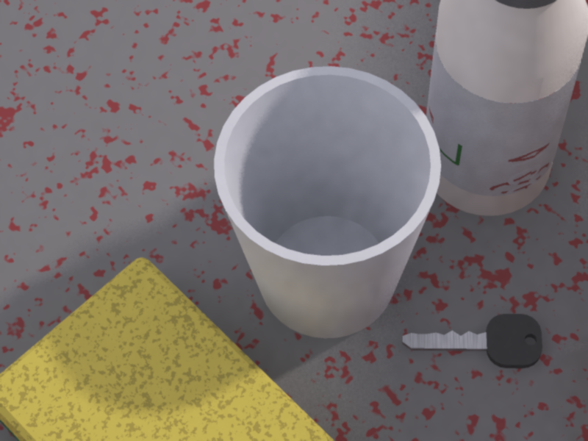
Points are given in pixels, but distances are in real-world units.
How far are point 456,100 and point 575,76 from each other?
0.038 metres

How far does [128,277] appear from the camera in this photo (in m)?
0.496

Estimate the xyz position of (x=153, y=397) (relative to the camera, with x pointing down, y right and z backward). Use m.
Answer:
(0.055, -0.044, -0.477)

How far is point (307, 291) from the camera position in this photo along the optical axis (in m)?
0.464

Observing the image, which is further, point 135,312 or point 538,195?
point 538,195

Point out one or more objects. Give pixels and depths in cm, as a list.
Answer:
- key [494,341]: 50.8 cm

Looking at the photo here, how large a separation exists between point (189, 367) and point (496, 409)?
10.2cm

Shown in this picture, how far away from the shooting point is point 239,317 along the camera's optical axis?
0.517m

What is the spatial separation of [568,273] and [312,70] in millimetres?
122

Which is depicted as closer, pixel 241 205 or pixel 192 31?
pixel 241 205

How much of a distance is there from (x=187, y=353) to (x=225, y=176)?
0.065 meters

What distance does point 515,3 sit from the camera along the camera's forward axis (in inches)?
17.01

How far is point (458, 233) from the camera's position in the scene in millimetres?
530

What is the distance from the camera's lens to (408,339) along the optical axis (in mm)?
510

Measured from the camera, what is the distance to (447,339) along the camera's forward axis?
20.06 inches

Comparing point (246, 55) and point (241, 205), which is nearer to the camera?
point (241, 205)

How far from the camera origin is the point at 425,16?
1.872 feet

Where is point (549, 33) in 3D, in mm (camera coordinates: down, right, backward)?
(-54, 74, -444)
